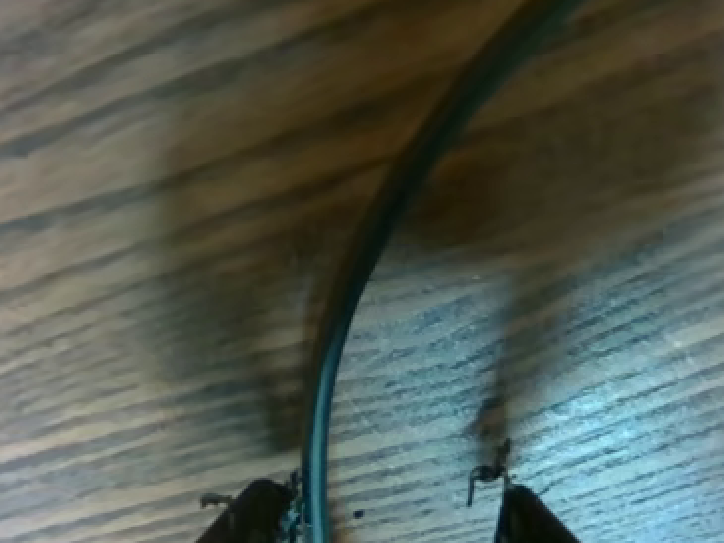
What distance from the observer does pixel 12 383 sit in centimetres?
10.6

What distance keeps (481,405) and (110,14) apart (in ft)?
0.234

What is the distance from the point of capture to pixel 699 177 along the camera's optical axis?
0.249ft

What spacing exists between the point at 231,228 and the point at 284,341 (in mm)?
19

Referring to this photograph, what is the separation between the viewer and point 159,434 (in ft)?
0.351

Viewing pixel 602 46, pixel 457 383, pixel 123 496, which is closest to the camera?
pixel 602 46

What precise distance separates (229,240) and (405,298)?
0.083 ft

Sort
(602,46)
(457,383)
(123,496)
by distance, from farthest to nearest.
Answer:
(123,496) > (457,383) > (602,46)

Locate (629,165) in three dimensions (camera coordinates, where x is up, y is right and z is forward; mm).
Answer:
(13, 33, 76)

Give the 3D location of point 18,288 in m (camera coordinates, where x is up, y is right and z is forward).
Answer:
(-0.002, -0.050, 0.096)

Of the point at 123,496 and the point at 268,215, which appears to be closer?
the point at 268,215

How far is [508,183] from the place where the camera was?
79 millimetres

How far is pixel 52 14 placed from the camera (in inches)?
3.04

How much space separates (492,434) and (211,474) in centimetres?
4.8

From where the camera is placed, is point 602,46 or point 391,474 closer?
point 602,46

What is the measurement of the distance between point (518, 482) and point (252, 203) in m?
0.061

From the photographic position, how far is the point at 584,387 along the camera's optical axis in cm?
9.2

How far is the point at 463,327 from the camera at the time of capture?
3.55 inches

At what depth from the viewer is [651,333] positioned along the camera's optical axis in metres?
0.087

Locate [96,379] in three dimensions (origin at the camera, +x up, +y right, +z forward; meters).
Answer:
(-0.017, -0.041, 0.103)

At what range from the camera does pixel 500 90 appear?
7.4 centimetres

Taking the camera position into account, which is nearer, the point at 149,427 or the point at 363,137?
the point at 363,137

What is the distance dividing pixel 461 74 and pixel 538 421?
5.3 cm
